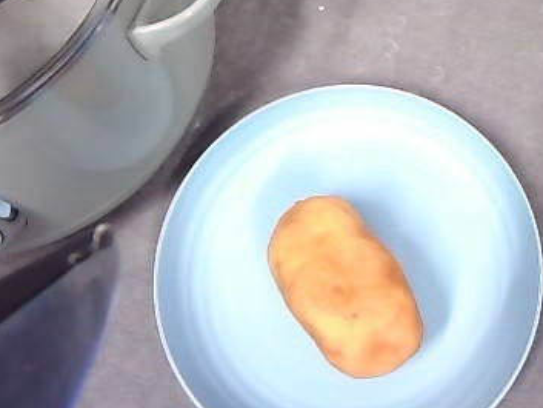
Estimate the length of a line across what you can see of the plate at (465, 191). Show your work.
True size: about 19.8 cm
Opposite edges: (155, 295), (542, 254)
Apparent size = sqrt((542 - 155)^2 + (295 - 254)^2) = 389 px
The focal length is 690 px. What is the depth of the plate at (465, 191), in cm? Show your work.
Depth = focal length * true size / apparent size = 690 * 19.8 / 389 = 35.1 cm
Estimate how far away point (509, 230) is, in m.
0.37
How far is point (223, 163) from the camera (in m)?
0.39
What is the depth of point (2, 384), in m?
0.08
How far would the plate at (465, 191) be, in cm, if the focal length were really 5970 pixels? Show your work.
Depth = focal length * true size / apparent size = 5970 * 19.8 / 389 = 303.9 cm
